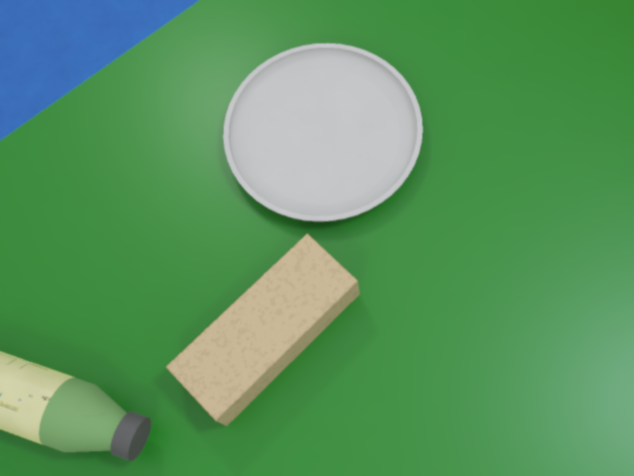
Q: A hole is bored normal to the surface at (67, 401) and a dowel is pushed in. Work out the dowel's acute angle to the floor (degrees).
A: 70 deg
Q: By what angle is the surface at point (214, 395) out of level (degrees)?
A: 0 deg
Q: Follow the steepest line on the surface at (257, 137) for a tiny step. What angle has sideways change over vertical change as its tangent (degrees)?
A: 90 deg
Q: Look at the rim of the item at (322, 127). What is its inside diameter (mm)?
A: 151 mm
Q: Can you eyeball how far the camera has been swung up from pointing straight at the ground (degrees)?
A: 21 deg
